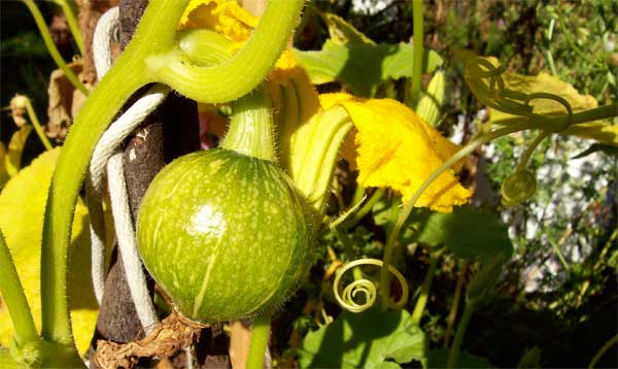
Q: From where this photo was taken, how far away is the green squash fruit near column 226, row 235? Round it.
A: 46 centimeters
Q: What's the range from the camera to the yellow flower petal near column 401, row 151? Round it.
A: 52 centimeters
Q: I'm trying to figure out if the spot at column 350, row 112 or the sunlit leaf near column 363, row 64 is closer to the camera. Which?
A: The spot at column 350, row 112
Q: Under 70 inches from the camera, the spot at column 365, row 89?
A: Yes
